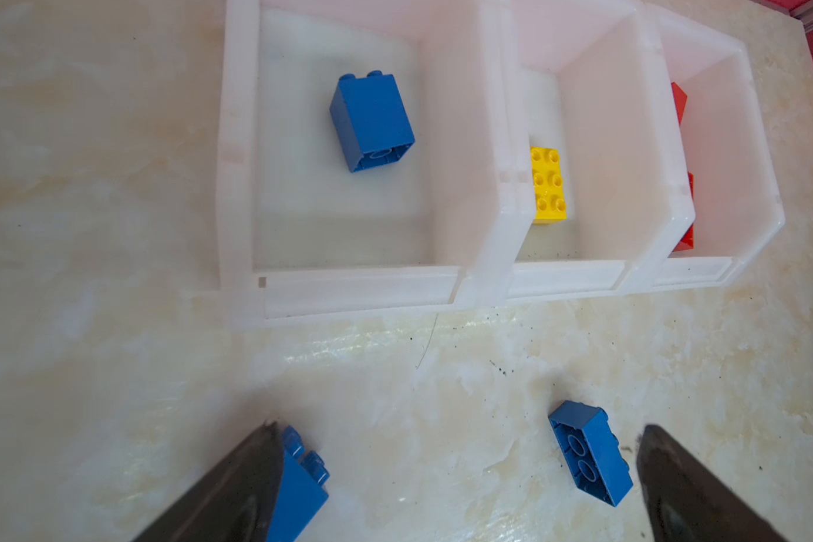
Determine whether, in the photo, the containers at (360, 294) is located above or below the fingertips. above
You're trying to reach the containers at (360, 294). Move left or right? left
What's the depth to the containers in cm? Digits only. 18
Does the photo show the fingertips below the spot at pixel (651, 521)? no
